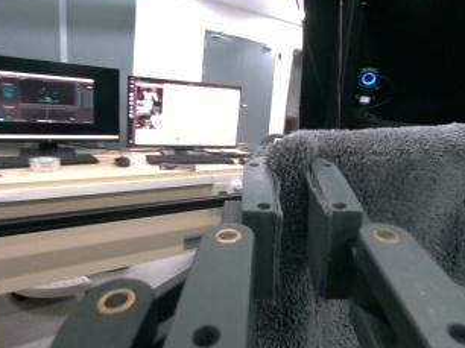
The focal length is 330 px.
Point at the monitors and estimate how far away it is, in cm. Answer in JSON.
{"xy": [183, 113], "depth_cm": 177.8}
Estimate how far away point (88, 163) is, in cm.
144.4
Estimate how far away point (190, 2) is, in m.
4.37
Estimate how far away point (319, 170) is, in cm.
10.0
